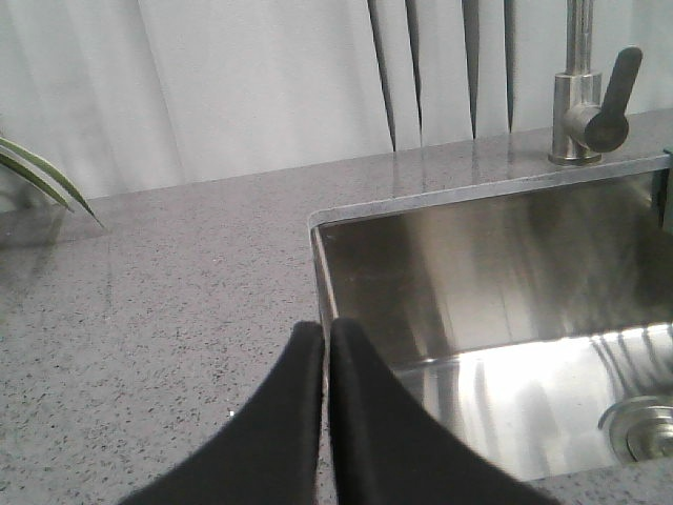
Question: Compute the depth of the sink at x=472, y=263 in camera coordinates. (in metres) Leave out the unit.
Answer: 0.549

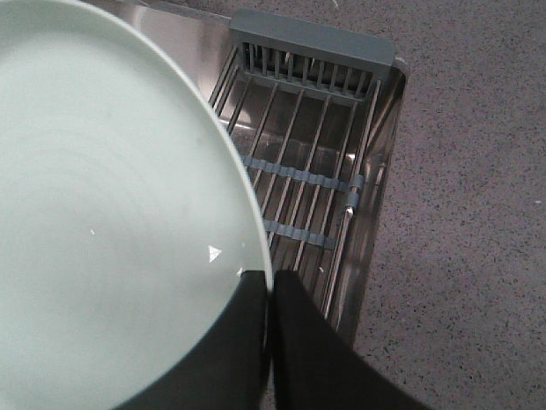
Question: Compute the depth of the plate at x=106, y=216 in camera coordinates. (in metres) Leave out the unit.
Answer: 0.147

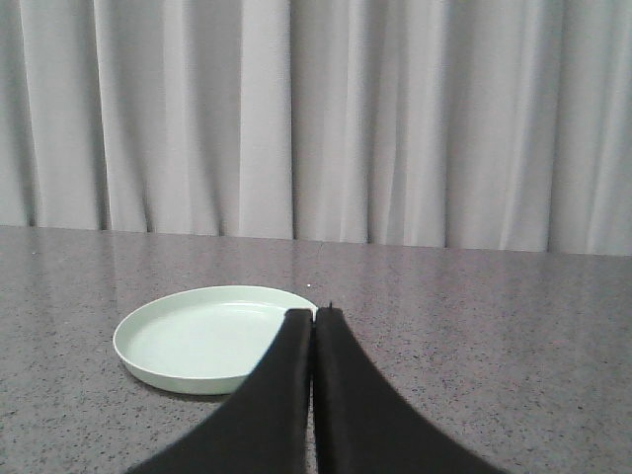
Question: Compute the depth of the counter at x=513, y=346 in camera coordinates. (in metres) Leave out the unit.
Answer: 0.458

